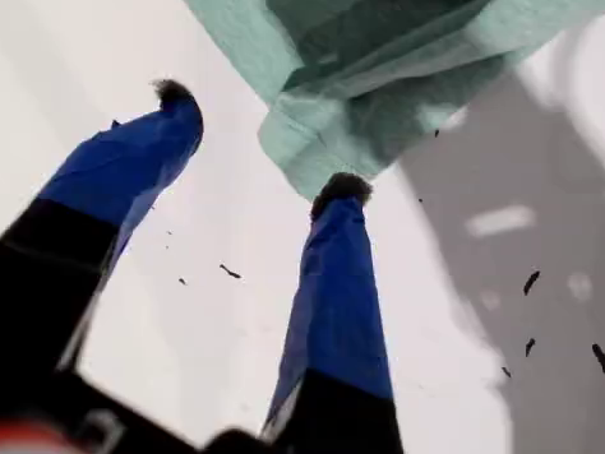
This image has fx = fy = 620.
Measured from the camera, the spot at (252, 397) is 0.320 metres away.
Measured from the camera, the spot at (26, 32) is 0.253 metres away.
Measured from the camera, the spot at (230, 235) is 0.269 metres away.
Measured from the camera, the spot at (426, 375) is 0.255 metres away.
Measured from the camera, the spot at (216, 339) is 0.310 metres away.
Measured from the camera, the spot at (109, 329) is 0.348 metres away.
